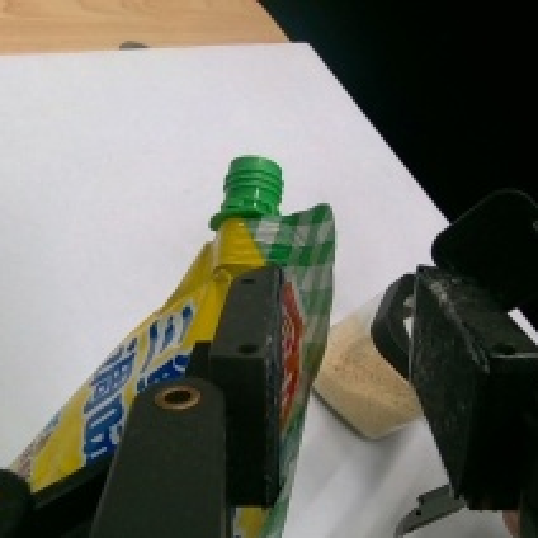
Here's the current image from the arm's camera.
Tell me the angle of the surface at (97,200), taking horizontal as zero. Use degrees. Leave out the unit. 0
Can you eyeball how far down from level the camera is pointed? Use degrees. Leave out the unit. 41
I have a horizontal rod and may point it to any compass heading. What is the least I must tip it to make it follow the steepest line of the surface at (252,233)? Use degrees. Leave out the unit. 54
